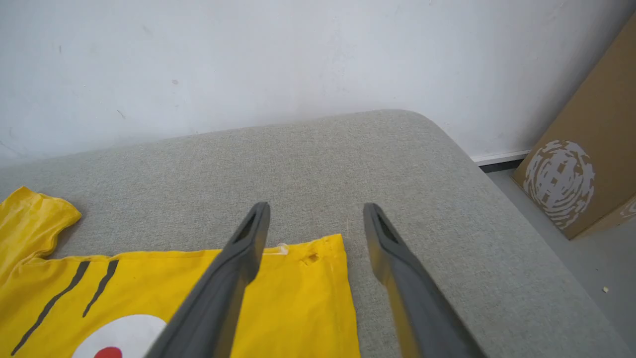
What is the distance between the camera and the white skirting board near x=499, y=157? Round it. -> 74 centimeters
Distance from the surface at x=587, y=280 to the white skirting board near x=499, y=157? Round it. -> 38 centimeters
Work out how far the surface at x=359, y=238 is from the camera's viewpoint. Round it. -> 25 centimeters
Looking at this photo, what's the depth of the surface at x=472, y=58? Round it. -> 51 centimeters
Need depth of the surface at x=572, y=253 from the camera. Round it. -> 59 centimeters
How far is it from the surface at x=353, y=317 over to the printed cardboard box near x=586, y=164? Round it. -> 72 centimeters
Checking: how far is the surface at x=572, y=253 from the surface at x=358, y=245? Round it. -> 72 centimeters
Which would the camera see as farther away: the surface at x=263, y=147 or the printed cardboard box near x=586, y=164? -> the printed cardboard box near x=586, y=164
